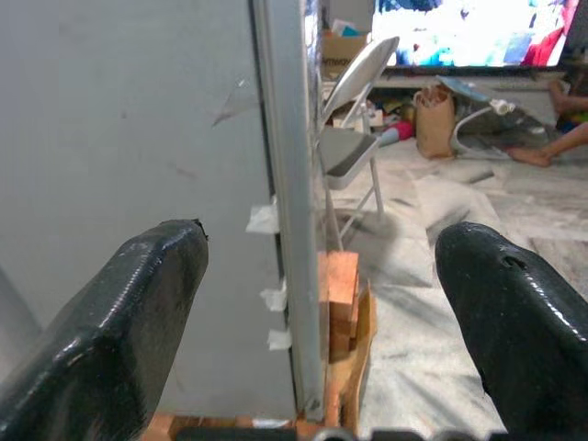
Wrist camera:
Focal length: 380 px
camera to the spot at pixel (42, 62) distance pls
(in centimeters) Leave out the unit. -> 33.3
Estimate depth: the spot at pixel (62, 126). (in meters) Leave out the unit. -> 0.367
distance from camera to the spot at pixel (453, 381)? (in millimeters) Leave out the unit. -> 920
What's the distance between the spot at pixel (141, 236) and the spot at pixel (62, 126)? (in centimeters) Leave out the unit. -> 35.9
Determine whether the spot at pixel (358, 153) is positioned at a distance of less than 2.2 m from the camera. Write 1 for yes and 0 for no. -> 1
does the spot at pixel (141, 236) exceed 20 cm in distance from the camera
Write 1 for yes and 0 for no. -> 0
